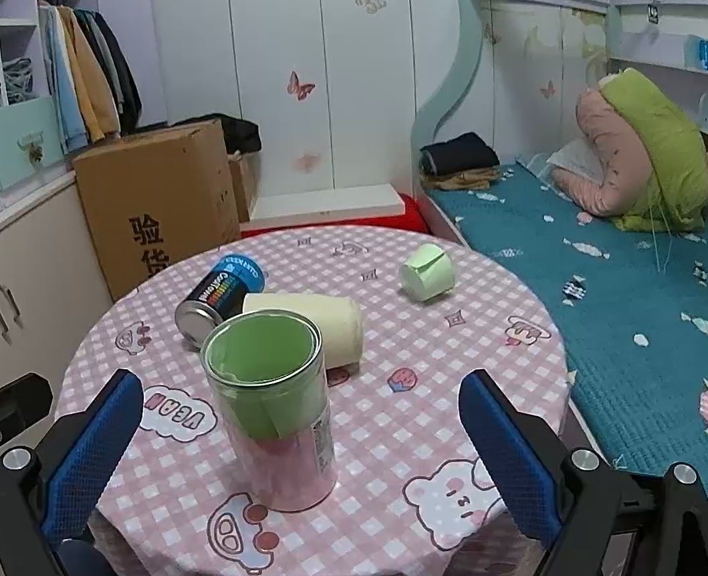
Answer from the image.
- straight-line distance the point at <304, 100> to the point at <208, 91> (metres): 0.44
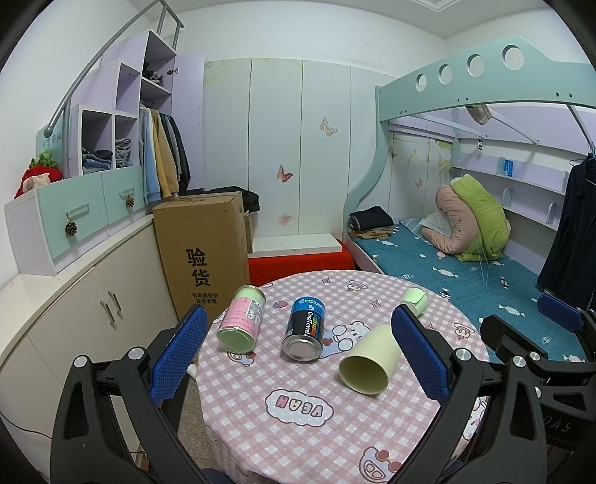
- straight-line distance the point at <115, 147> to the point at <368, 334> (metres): 1.21
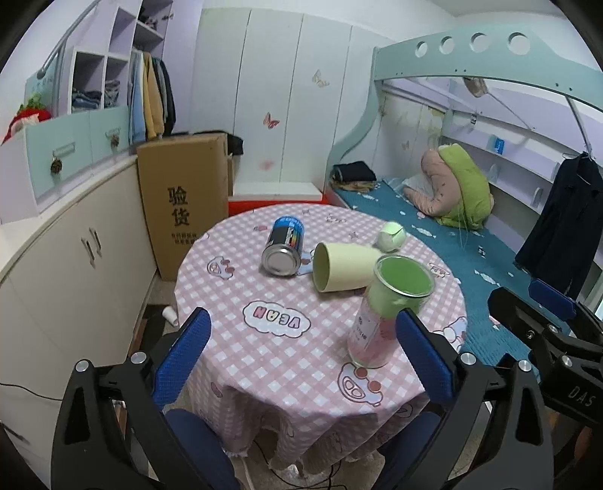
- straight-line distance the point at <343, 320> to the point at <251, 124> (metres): 1.66
